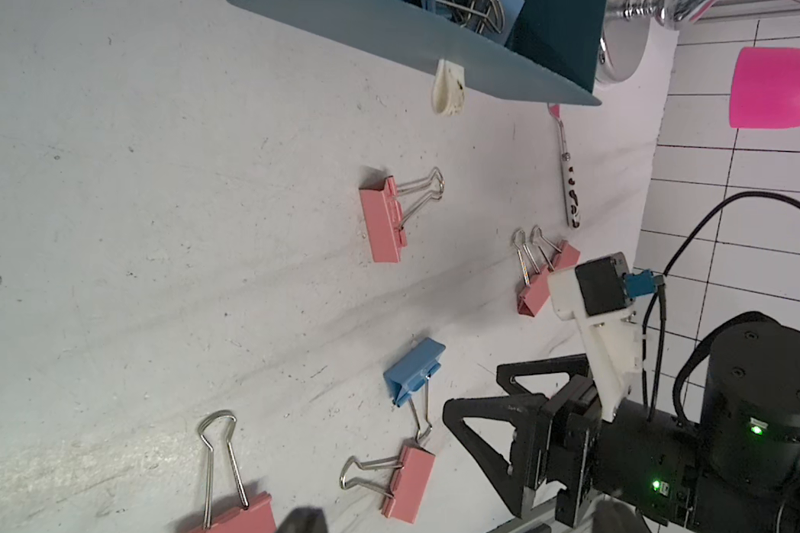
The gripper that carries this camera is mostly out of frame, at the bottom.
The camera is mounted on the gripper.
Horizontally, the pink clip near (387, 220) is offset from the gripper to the left.
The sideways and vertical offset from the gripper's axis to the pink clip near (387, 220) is 4 cm left and 6 cm down.
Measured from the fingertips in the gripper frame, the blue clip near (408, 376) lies 3 cm left, 18 cm down and 24 cm forward.
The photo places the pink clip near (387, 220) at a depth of 34 cm.
